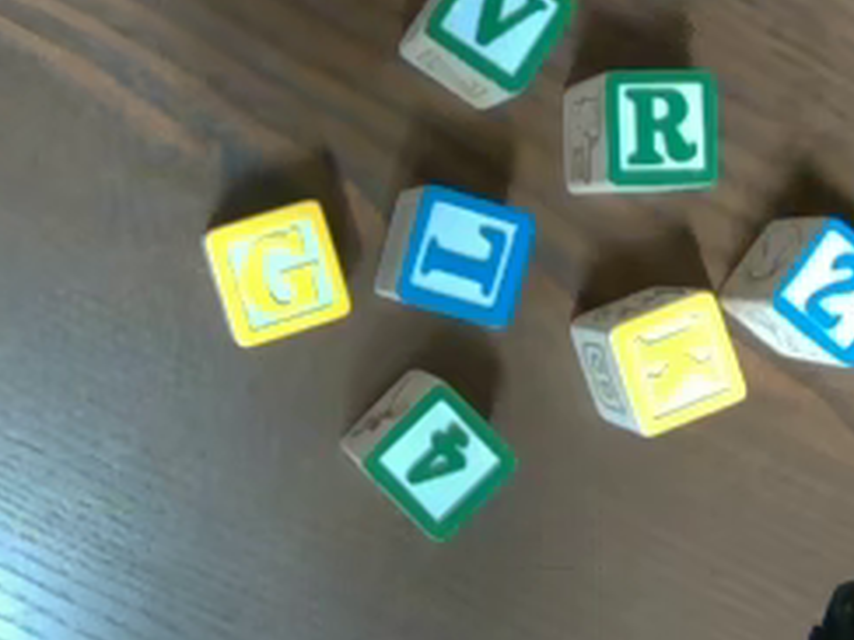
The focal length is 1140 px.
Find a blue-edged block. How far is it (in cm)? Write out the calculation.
Location: (460, 236)
Endpoints: (390, 236), (522, 273)
Apparent size = √((522 - 390)² + (273 - 236)²) = 137 px
Real size ≈ 3.4 cm
Distance = focal length × real size / apparent size = 1140 × 3.4 / 137 = 28.3 cm
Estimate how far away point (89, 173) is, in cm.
30.6
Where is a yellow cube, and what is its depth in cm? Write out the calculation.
Location: (274, 264)
Endpoints: (219, 293), (335, 254)
Apparent size = √((335 - 219)² + (293 - 254)²) = 122 px
Real size ≈ 3.0 cm
Distance = focal length × real size / apparent size = 1140 × 3.0 / 122 = 28.0 cm
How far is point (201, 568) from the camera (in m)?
0.31
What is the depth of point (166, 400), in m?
0.31
